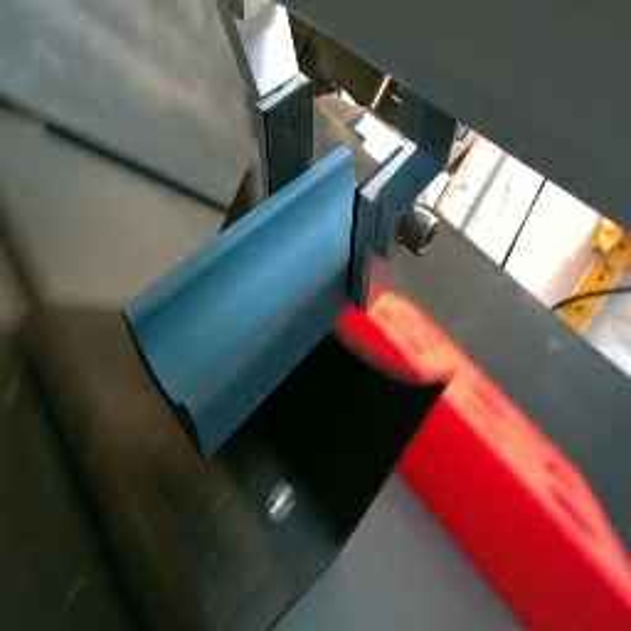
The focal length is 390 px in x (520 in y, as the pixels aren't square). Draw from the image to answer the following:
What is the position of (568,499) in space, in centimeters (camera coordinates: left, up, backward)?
(-18.0, -9.6, -26.5)

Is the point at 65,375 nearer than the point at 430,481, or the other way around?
the point at 65,375

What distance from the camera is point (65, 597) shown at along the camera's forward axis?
9.0 cm

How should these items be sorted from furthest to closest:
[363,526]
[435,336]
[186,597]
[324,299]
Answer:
[435,336] → [363,526] → [324,299] → [186,597]

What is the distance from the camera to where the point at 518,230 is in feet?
1.981

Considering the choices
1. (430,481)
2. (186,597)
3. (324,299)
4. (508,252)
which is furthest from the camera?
(508,252)

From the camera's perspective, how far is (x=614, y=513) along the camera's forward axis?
44.2cm

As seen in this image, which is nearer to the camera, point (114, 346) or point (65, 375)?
point (65, 375)

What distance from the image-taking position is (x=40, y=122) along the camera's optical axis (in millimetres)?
267

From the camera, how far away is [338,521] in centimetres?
15.7

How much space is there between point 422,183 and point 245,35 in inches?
2.54

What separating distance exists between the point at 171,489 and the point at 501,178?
648 mm

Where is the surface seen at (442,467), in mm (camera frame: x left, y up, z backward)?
(-84, -72, -241)

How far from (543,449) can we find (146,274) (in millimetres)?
354

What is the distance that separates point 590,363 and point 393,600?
1.477 ft

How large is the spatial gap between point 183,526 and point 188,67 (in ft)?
1.236

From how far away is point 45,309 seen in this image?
146 mm

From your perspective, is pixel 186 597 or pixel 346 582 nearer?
pixel 186 597

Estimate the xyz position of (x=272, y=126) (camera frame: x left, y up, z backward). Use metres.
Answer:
(0.012, 0.048, -0.130)

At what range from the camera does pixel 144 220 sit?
0.272 m

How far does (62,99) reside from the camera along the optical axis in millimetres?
277

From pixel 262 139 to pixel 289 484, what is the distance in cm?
10.3

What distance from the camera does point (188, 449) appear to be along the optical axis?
140 mm
